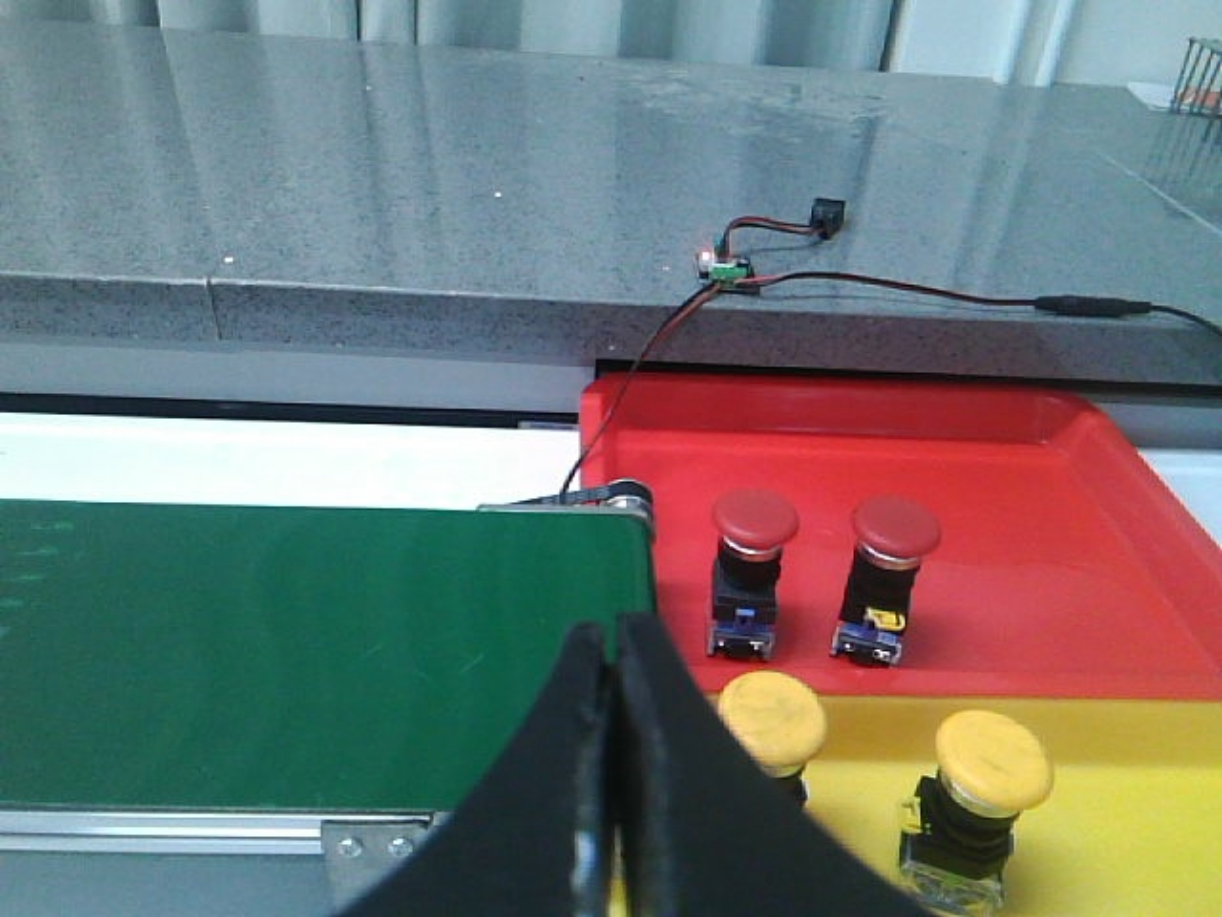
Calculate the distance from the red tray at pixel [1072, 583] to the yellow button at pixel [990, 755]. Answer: 0.226 m
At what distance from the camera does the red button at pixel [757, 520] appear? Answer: 0.410 m
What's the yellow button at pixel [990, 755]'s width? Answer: 0.036 m
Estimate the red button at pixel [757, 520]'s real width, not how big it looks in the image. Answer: 0.037 m
